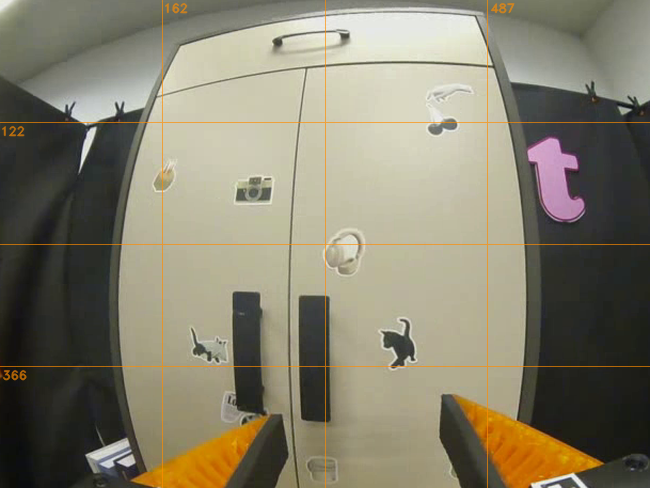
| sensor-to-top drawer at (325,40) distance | 16.8 in |
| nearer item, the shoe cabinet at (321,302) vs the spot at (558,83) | The shoe cabinet at (321,302) |
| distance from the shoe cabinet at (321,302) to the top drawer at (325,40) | 16.7 in |
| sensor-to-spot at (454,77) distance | 14.6 in |
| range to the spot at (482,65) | 14.6 in |
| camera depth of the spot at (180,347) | 15.0 in |
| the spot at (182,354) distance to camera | 14.9 in |
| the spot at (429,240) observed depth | 13.3 in |
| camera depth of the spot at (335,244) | 14.2 in |
